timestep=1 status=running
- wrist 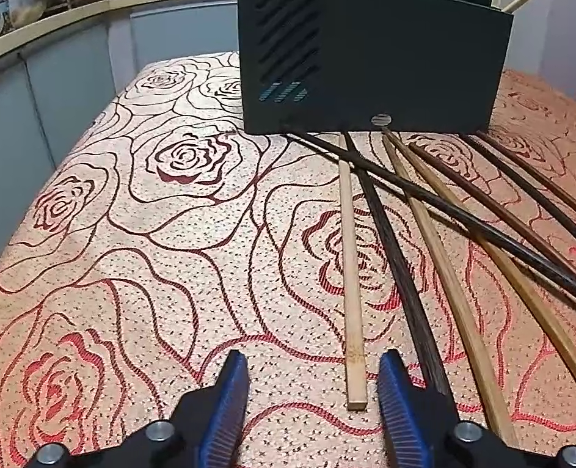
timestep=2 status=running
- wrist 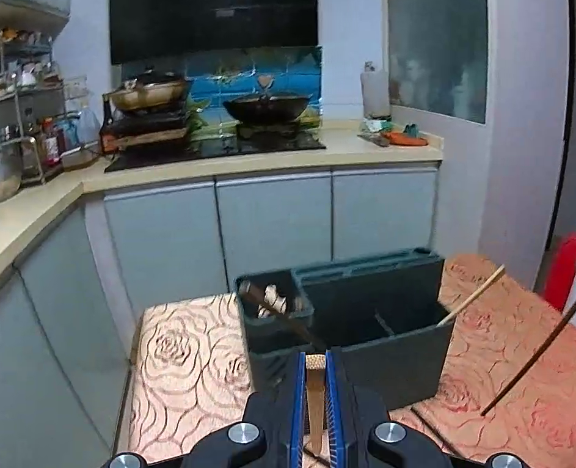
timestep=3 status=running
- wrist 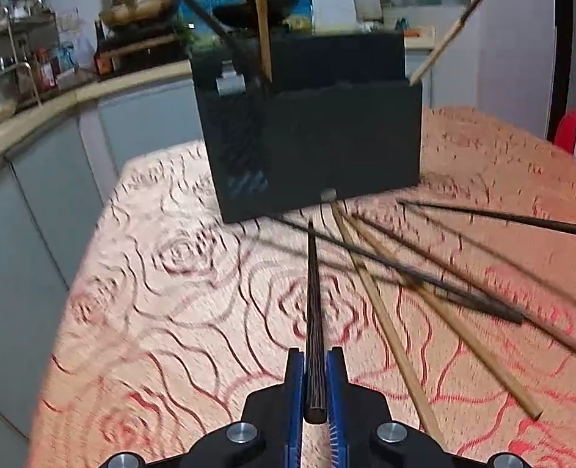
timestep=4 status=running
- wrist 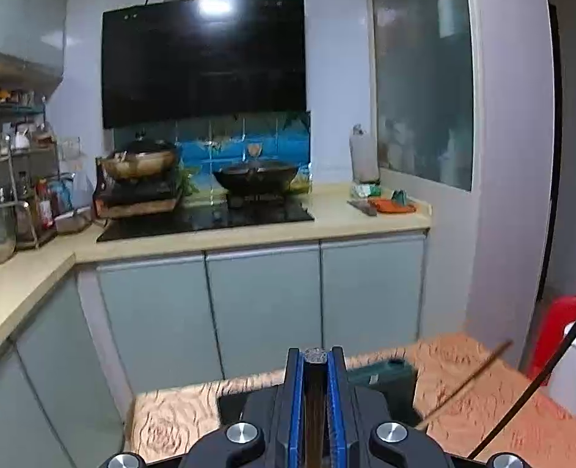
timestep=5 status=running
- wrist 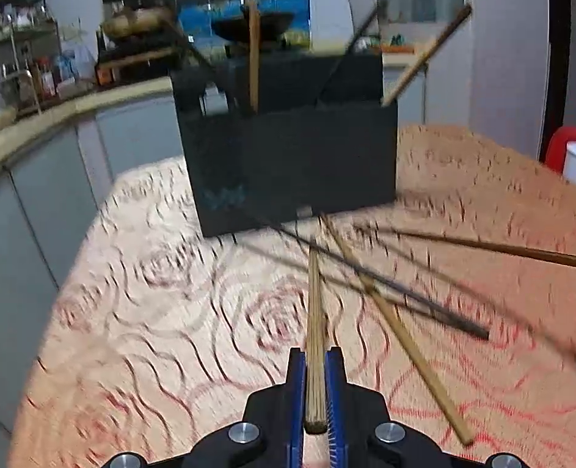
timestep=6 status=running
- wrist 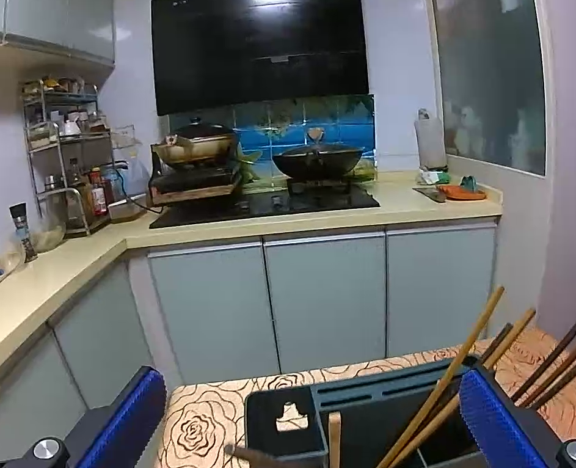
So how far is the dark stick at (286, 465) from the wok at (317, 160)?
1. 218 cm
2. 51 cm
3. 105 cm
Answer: 3
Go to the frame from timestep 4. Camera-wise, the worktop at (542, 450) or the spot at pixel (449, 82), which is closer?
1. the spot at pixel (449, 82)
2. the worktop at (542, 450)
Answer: 2
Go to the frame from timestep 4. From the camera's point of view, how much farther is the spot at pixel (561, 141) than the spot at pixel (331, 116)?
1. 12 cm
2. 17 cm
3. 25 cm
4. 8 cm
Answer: 3
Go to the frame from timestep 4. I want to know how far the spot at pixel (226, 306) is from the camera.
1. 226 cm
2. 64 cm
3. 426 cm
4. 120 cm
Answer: 4
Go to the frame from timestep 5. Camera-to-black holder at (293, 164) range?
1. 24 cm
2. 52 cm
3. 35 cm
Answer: 3
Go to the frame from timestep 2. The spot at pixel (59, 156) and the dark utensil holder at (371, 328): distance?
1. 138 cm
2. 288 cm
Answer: 1
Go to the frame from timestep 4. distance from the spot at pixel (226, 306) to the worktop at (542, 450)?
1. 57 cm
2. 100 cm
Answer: 2
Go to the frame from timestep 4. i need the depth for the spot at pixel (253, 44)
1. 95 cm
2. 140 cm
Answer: 2
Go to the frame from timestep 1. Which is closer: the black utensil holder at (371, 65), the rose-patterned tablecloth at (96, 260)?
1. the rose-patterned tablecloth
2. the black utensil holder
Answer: 1
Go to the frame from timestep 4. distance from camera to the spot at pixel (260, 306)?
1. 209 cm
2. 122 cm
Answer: 2
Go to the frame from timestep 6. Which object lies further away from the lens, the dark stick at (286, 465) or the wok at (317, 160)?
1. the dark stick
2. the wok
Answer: 2
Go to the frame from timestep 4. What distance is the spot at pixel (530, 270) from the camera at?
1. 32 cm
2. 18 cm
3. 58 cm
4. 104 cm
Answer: 4
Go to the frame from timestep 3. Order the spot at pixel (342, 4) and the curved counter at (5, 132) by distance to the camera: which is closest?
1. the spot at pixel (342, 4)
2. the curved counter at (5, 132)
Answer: 2
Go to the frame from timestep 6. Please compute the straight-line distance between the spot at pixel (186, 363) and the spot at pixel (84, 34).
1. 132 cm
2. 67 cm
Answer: 1
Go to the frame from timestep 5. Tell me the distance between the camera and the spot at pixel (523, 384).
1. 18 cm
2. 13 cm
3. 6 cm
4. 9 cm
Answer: 1
